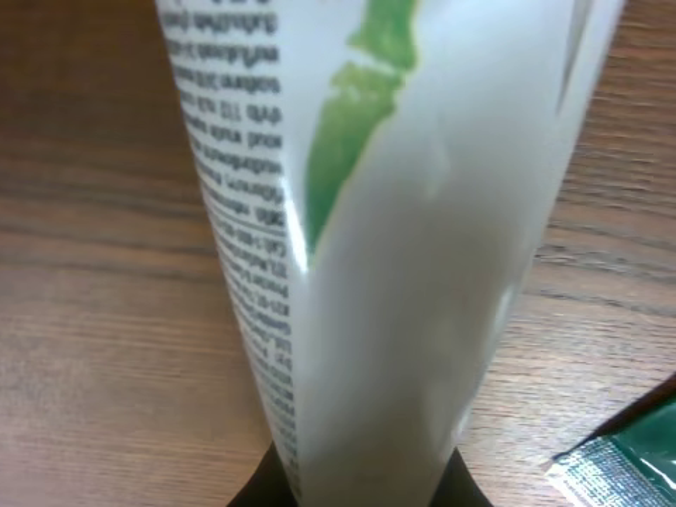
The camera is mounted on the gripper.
Work out whether the spot at pixel column 78, row 102 or the spot at pixel column 209, row 340 is the more distant one.
Answer: the spot at pixel column 209, row 340
Depth estimate for the spot at pixel column 569, row 183, please. Give it in inches. Roughly is fine.
Answer: approximately 5 in
Are the camera and the spot at pixel column 159, row 347 separated by more than 2 in? Answer yes or no.
Answer: yes
Which sits closer to the camera, the spot at pixel column 606, row 161 or the spot at pixel column 134, row 410, in this frame?
Answer: the spot at pixel column 606, row 161
